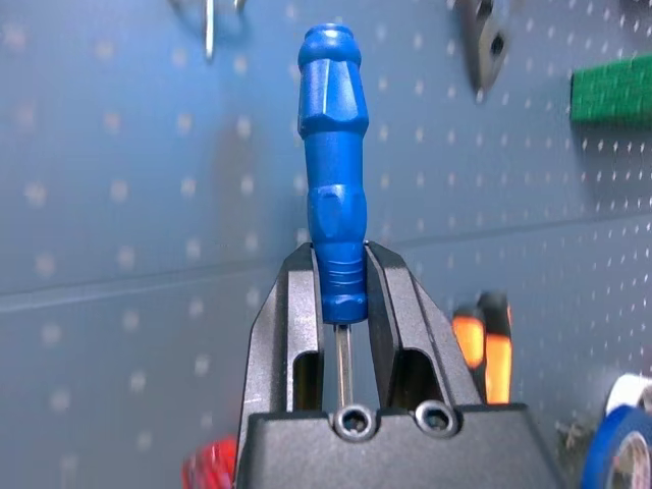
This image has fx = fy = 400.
From the camera, how far is the blue-handled screwdriver at pixel (334, 194)?
=> 4.5 in.
Let me know the depth of the blue screwdriver at pixel (334, 163).
=> 4.5 in.
depth of pixel (405, 278)
=> 4.0 in.
How far off is pixel (484, 468) from whoever took this picture?
=> 2.2 in.
How much distance lies between the blue-handled screwdriver at pixel (334, 194) and the blue screwdriver at pixel (334, 163), point to point?
=> 0.3 in.
Give me the depth of pixel (342, 180).
=> 4.5 in.
Which sits in front relative to the camera, pixel (383, 238) or pixel (258, 384)?
=> Pixel (258, 384).
Tell me: pixel (320, 126) or pixel (447, 367), which is nearer the camera?
=> Pixel (447, 367).
